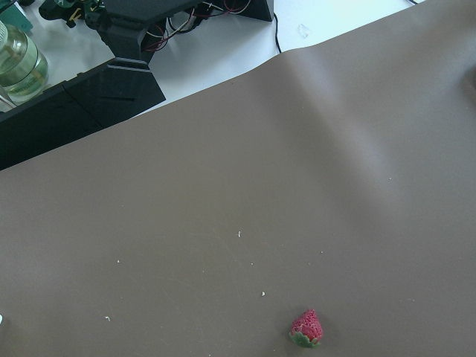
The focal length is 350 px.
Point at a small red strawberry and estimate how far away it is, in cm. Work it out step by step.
Pixel: (307, 329)
Endpoints: (290, 338), (320, 323)
Apparent size = √((320 - 290)² + (338 - 323)²) = 34 px
Real size ≈ 3.4 cm
Distance = focal length × real size / apparent size = 350 × 3.4 / 34 = 35.0 cm
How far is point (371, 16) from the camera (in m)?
0.603
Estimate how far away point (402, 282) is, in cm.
37.4
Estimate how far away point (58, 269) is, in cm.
41.0
